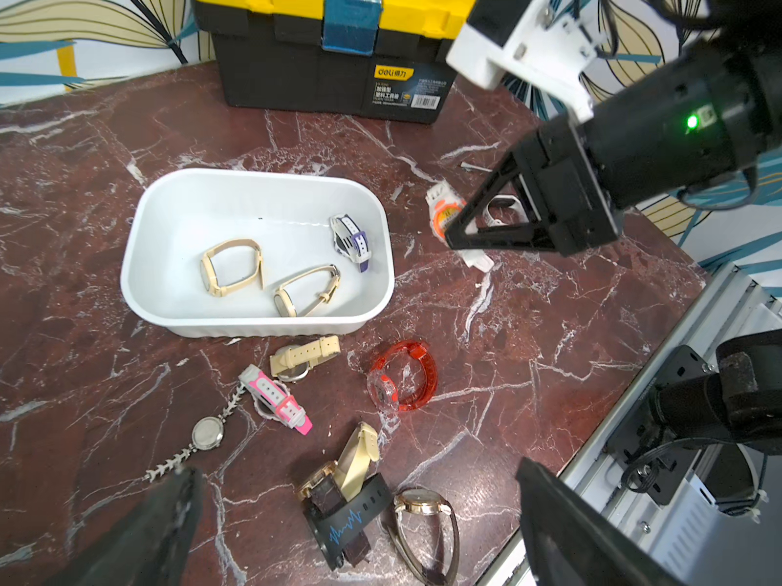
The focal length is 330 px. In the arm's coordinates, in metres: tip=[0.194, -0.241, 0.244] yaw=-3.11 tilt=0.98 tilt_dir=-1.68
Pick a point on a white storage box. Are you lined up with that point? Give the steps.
White storage box: pixel (201, 206)
Where the gripper would land, going straight down: (308, 478)
Error right in the image: about -0.137 m
Error up in the image: about 0.254 m
Image right, in the arm's axes = (cos(yaw), sin(yaw)) = (cos(-3.11), sin(-3.11)) = (-1.000, -0.032)
Image up, in the arm's axes = (-sin(yaw), cos(yaw)) = (0.032, -1.000)
Move = error right * image right + error up * image up = -0.137 * (-1.000, -0.032) + 0.254 * (0.032, -1.000) = (0.145, -0.250) m
New position = tip + move = (0.194, -0.241) + (0.145, -0.250) = (0.339, -0.491) m
Distance to move = sqrt(0.145^2 + (-0.250)^2) = 0.289 m
Lined up (within 0.02 m)? 0.289 >= 0.02, so no
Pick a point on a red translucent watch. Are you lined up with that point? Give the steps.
Red translucent watch: pixel (383, 389)
Where the gripper would land, going straight down: (308, 478)
Error right in the image: about 0.066 m
Error up in the image: about 0.071 m
Image right, in the arm's axes = (cos(yaw), sin(yaw)) = (cos(-3.11), sin(-3.11)) = (-1.000, -0.032)
Image up, in the arm's axes = (-sin(yaw), cos(yaw)) = (0.032, -1.000)
Move = error right * image right + error up * image up = 0.066 * (-1.000, -0.032) + 0.071 * (0.032, -1.000) = (-0.064, -0.073) m
New position = tip + move = (0.194, -0.241) + (-0.064, -0.073) = (0.130, -0.314) m
Distance to move = sqrt((-0.064)^2 + (-0.073)^2) = 0.097 m
Lined up (within 0.02 m)? 0.097 >= 0.02, so no
